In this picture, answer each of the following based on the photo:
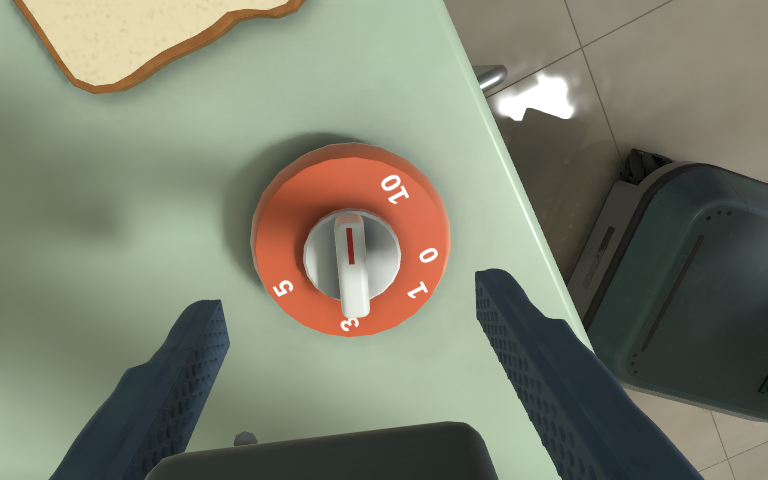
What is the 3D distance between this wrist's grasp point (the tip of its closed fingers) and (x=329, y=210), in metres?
0.056

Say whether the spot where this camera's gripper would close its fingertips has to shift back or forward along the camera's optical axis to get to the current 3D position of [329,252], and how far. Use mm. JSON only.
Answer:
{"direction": "forward", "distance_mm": 40}

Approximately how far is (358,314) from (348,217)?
0.124 ft

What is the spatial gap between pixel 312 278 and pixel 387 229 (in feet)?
0.121

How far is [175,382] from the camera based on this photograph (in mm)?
119

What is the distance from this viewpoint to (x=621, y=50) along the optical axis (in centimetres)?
105.9

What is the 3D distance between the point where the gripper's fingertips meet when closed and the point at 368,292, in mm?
32

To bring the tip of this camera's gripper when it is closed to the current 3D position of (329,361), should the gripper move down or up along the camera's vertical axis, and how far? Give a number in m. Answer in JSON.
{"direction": "down", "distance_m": 0.041}

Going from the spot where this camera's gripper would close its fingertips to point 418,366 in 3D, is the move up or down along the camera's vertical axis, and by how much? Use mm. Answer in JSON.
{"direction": "down", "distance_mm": 44}

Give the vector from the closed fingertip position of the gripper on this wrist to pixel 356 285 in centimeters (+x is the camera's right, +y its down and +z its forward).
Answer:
(0.0, -0.5, 2.8)

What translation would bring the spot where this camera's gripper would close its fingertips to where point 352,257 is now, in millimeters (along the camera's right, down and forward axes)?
(-1, -16, 24)

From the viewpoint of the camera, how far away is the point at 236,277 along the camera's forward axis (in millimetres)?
247

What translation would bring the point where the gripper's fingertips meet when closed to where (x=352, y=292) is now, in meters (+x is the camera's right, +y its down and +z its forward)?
(-0.002, -0.002, 0.028)

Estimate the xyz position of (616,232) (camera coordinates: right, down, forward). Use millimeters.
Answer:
(468, -15, 1032)

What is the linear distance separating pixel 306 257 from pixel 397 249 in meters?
0.037

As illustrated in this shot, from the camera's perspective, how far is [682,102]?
1102mm

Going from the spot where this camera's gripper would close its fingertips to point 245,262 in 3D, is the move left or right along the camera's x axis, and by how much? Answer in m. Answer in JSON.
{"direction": "left", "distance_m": 0.056}

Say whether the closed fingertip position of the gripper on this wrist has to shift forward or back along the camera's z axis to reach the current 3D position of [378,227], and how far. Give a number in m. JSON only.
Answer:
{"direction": "forward", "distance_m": 0.038}

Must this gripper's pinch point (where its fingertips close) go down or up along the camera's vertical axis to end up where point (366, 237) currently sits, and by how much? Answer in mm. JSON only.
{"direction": "up", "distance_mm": 23}

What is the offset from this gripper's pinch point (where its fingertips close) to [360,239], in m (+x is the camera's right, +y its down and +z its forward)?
(0.002, -0.022, 0.022)
